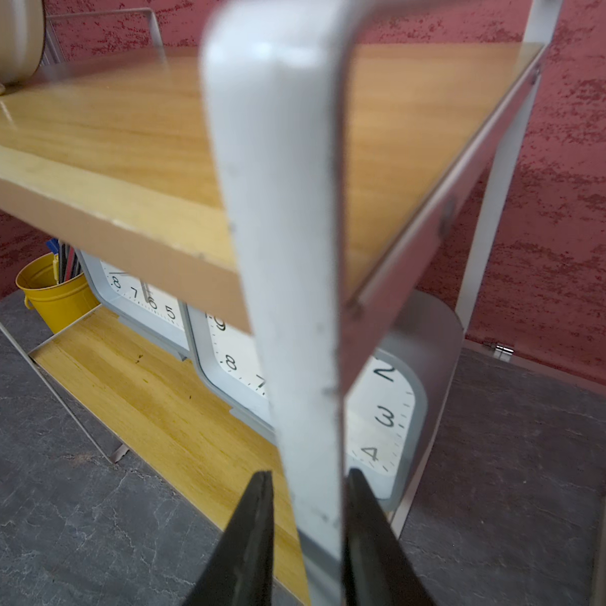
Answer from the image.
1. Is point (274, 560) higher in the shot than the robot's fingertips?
No.
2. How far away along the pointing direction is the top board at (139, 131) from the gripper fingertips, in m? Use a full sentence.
The approach-axis offset between the TCP and the top board at (139, 131) is 0.045 m.
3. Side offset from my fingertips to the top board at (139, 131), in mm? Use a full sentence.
Measured sideways from the fingers, the position of the top board at (139, 131) is 48 mm left.
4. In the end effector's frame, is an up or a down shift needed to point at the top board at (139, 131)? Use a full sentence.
For pointing at the top board at (139, 131), the required vertical shift in gripper coordinates is up.
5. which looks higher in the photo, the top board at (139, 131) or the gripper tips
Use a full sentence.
In the photo, the top board at (139, 131) appears higher than the gripper tips.
